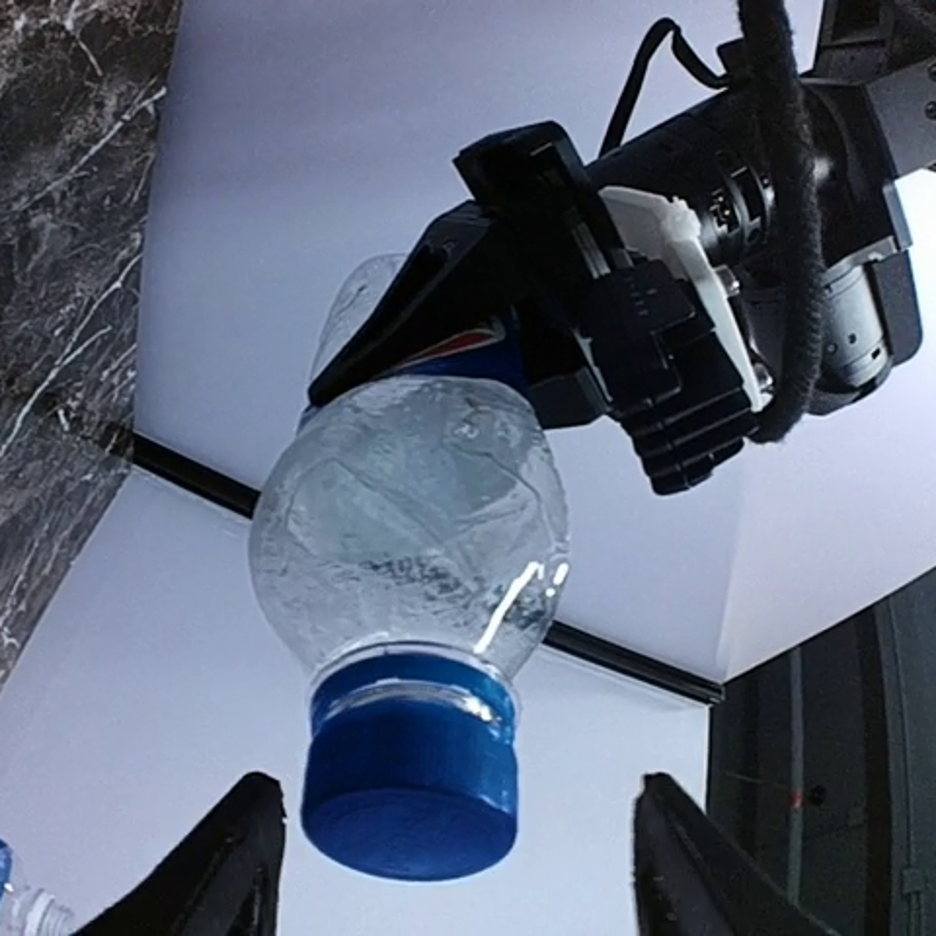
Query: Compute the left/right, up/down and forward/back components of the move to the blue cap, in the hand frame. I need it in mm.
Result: left by 6, up by 22 and back by 11
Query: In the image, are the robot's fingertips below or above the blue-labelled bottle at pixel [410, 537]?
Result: below
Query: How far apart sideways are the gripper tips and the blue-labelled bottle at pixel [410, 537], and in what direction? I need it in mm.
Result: left by 8
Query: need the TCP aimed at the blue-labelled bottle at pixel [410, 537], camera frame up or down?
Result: up
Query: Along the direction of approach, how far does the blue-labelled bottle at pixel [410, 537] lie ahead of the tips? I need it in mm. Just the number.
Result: 30
